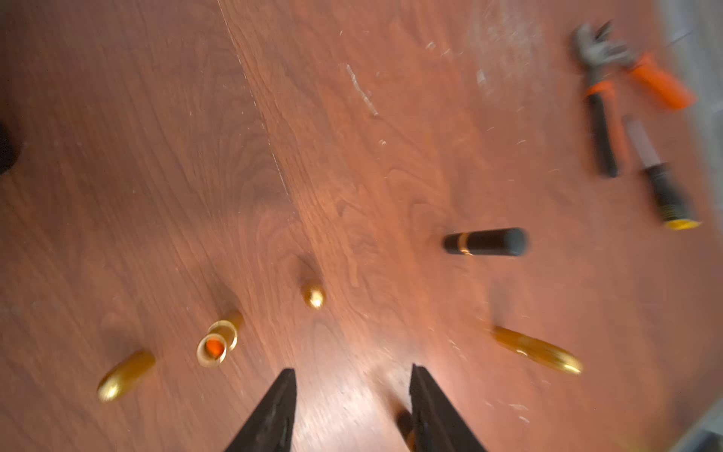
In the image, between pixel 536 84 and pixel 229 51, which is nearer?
pixel 229 51

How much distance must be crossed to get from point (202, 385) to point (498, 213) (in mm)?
324

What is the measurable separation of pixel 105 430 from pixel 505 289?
0.373 metres

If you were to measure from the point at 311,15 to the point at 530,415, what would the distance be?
455 mm

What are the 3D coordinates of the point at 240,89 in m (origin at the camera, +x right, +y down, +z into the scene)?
(-0.102, -0.118, 0.224)

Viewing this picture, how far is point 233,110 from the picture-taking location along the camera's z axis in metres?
0.221

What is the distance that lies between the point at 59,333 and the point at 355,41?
0.335 metres

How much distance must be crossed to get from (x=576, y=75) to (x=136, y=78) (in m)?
0.482

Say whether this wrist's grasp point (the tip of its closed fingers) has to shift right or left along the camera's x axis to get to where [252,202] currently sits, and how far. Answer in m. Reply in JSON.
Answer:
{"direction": "left", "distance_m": 0.090}

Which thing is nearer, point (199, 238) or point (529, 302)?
point (199, 238)

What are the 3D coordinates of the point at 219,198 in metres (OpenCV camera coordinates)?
(-0.116, -0.027, 0.214)

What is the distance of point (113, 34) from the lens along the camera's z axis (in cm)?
20.3

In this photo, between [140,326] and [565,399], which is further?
[565,399]

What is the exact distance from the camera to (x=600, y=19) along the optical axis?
340 mm

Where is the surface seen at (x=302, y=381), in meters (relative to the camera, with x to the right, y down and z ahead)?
(-0.047, 0.122, 0.222)

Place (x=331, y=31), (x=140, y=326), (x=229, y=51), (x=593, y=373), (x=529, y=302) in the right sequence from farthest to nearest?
(x=593, y=373)
(x=529, y=302)
(x=331, y=31)
(x=229, y=51)
(x=140, y=326)

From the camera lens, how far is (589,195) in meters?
0.324

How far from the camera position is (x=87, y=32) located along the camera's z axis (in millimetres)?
199

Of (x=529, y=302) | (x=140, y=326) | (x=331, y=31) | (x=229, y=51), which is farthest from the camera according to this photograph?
(x=529, y=302)

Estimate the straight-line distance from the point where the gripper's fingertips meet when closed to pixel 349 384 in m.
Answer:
0.158

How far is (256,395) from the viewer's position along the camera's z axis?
0.212 metres

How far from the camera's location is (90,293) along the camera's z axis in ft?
0.621

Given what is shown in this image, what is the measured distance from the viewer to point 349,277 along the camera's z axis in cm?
23.7

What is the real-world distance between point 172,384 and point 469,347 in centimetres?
27.2

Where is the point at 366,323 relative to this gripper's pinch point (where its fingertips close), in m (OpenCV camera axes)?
(0.010, 0.030, 0.144)

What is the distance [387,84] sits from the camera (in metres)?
0.258

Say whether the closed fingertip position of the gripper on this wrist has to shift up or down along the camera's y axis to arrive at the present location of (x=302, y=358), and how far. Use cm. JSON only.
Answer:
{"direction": "down", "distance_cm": 5.3}
